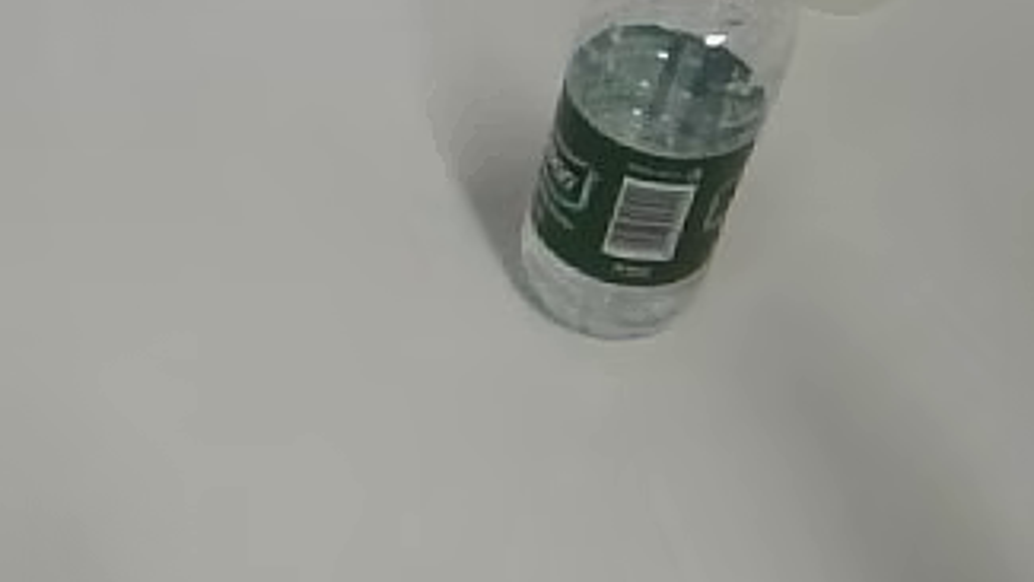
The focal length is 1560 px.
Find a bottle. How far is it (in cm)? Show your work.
Pixel: (688, 36)
Edges: (586, 13), (775, 89)
Size in the image = sqrt((775 - 586)**2 + (89 - 13)**2) = 204 px
Physical size ~ 5.2 cm
Distance from the camera = focal length * physical size / size in the image = 1560 * 5.2 / 204 = 39.8 cm
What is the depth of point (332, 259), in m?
0.485
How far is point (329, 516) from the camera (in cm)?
41.5
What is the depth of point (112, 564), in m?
0.400
